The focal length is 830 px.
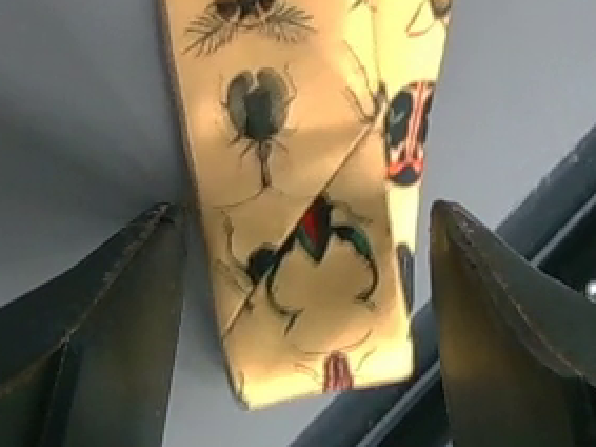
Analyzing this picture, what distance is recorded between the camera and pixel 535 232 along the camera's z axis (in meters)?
0.211

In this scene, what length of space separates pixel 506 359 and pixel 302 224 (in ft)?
0.203

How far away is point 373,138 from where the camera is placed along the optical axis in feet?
0.473

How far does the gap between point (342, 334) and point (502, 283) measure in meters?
0.059

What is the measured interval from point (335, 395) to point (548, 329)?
0.113 meters

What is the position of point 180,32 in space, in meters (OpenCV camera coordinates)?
(-0.019, -0.031, 0.130)

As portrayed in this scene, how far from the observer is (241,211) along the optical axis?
0.481 feet

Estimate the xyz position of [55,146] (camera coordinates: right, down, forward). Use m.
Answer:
(-0.041, -0.013, 0.140)

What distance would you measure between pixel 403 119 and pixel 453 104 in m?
0.032

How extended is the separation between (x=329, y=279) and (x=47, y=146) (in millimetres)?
56

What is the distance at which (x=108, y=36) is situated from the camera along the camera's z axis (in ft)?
0.443

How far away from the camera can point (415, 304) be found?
0.199 metres

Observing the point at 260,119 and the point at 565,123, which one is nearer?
the point at 260,119

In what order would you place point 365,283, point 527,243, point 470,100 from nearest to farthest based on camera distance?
1. point 365,283
2. point 470,100
3. point 527,243

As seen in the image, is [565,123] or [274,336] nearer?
[274,336]

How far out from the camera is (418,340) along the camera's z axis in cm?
20.5

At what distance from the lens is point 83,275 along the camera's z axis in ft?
0.361

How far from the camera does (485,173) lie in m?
0.188

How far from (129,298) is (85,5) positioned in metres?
0.051

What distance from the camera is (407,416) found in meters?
0.219

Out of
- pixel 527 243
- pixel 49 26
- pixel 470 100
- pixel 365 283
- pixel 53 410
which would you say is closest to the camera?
pixel 53 410

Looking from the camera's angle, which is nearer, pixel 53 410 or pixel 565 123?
pixel 53 410

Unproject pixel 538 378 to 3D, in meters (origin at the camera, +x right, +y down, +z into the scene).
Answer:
(0.023, 0.015, 0.081)
